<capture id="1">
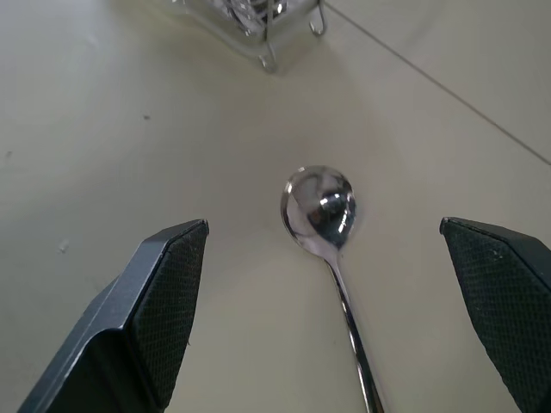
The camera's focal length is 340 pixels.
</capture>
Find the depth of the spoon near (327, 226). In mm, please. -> 194 millimeters
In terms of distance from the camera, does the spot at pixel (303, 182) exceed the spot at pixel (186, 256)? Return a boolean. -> true
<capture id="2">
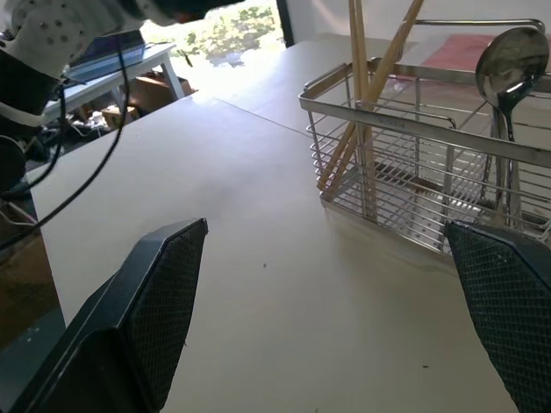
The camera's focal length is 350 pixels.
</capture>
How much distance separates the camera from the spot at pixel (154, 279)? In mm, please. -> 67 millimeters
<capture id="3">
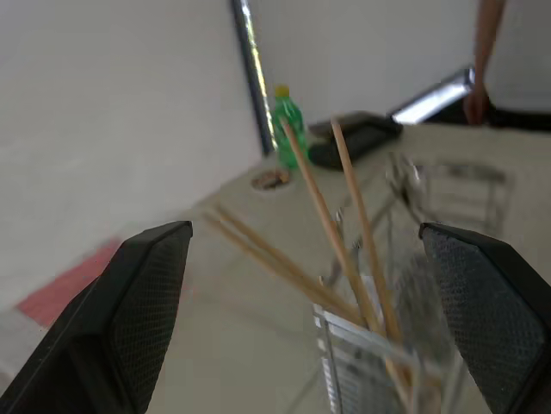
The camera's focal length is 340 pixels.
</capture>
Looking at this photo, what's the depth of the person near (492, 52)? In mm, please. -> 897 millimeters
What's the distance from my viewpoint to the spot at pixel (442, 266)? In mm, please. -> 93 millimeters
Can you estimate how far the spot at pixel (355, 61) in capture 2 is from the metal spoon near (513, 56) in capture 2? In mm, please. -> 128 millimeters
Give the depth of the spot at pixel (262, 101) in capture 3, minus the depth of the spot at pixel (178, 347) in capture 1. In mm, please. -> 893 millimeters
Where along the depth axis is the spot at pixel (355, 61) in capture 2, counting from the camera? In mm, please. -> 322 millimeters
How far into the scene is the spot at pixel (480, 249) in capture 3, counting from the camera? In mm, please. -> 75 millimeters
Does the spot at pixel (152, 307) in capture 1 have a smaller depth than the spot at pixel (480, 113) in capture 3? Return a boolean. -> true
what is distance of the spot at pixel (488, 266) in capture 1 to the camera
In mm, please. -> 80 millimeters
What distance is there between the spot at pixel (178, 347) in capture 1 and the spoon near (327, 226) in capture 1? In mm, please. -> 131 millimeters
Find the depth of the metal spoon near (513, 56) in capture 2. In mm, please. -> 236 millimeters
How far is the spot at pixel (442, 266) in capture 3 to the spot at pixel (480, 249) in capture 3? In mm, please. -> 19 millimeters
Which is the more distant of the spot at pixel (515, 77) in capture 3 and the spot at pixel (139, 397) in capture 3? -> the spot at pixel (515, 77) in capture 3
